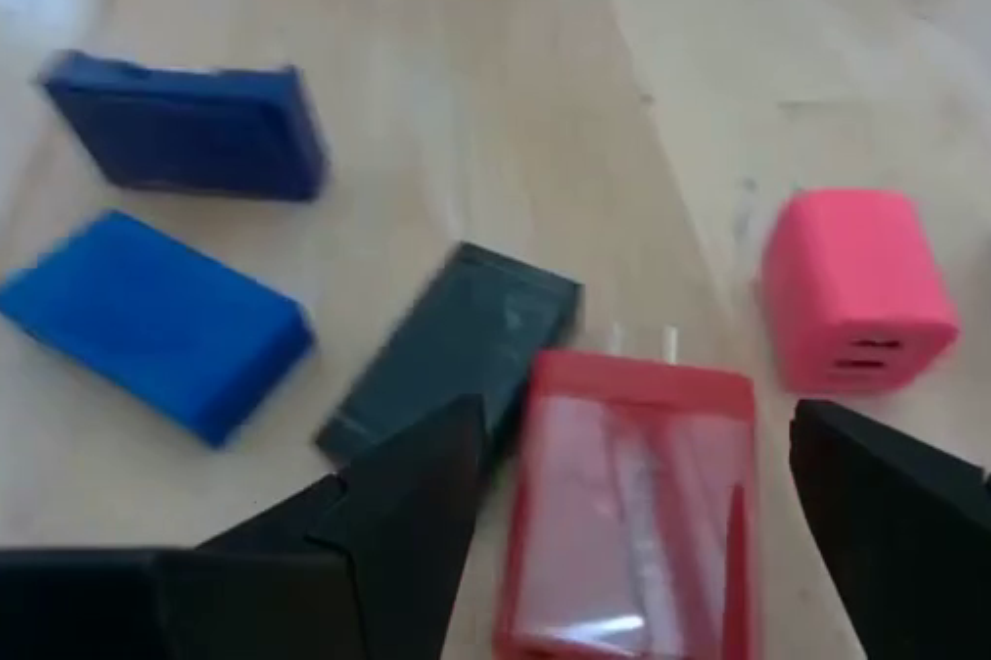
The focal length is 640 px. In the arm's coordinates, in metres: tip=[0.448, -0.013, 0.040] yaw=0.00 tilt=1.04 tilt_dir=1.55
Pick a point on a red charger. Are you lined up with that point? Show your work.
Red charger: pixel (619, 494)
Spot straight below the gripper: (630, 440)
Offset right in the picture ~ -0.002 m
Offset up in the picture ~ -0.010 m
Picture right, in the arm's axes = (cos(yaw), sin(yaw)) = (cos(0.00), sin(0.00)) = (1.000, 0.000)
Picture up, in the arm's axes = (-sin(yaw), cos(yaw)) = (0.000, 1.000)
Move = offset right * picture right + offset up * picture up = -0.002 * (1.000, 0.000) + (-0.010) * (0.000, 1.000) = (-0.002, -0.010) m
Goal = tip + move = (0.448, -0.013) + (-0.002, -0.010) = (0.446, -0.023) m
Length of the move = sqrt((-0.002)**2 + (-0.010)**2) = 0.010 m
Lined up (within 0.02 m)? 0.010 < 0.02, so yes
